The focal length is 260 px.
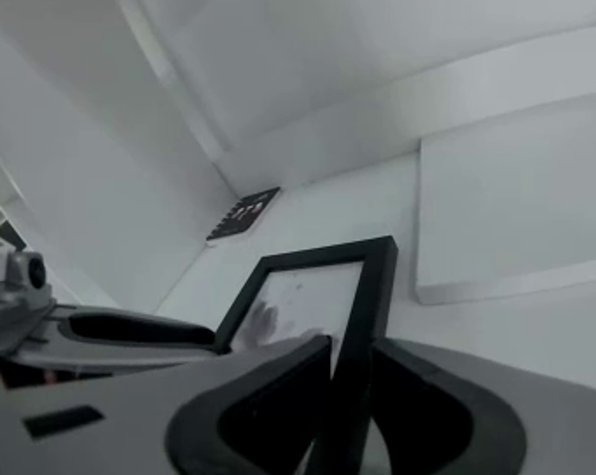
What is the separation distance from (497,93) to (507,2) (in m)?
0.10

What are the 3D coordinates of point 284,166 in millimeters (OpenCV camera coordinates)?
(-20, -94, 346)

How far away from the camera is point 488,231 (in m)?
0.11

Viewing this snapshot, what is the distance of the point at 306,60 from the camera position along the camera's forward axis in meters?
0.27

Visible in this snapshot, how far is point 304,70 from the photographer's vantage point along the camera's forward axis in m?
0.28

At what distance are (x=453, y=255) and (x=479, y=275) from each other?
1.9 centimetres

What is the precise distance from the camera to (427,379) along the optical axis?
0.07m

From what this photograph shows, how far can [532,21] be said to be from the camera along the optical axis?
14.2 centimetres

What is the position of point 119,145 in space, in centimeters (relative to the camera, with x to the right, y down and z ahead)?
(-21.1, -10.0, 27.8)

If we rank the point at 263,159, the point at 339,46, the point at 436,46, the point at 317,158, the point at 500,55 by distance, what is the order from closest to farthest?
the point at 500,55, the point at 436,46, the point at 339,46, the point at 317,158, the point at 263,159

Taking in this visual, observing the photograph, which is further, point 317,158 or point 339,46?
point 317,158

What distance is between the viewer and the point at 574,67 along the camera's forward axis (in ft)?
0.43

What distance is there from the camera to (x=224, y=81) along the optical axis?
330 mm

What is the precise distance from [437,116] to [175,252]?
33.7cm

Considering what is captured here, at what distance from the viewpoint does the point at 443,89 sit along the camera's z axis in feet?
0.68

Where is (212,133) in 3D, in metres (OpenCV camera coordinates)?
(-0.138, -0.159, 0.397)

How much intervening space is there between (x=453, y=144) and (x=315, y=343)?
0.20 m

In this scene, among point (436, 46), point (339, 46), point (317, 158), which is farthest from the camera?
point (317, 158)

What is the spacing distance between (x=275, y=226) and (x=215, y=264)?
0.261ft

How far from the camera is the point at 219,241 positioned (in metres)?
0.33

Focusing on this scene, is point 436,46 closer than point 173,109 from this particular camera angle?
Yes

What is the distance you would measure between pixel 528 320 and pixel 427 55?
0.27m
